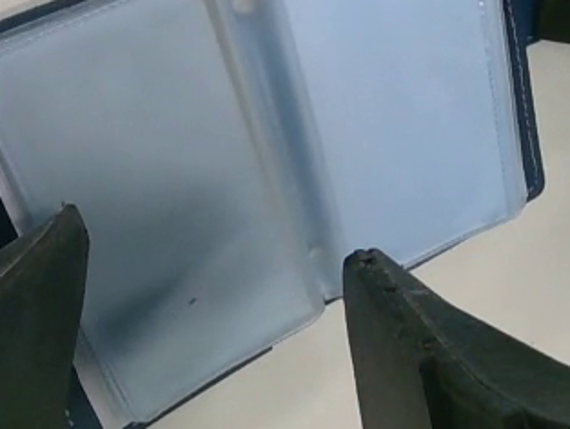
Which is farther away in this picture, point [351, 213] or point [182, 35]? point [351, 213]
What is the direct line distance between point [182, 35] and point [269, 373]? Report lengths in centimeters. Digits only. 9.8
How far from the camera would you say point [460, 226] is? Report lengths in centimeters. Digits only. 20.4
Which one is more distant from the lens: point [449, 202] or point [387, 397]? point [449, 202]
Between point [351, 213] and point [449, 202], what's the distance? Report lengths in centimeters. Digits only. 3.1
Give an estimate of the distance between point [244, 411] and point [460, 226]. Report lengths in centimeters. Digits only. 8.0
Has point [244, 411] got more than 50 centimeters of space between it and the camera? No.
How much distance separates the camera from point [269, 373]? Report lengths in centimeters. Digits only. 20.1
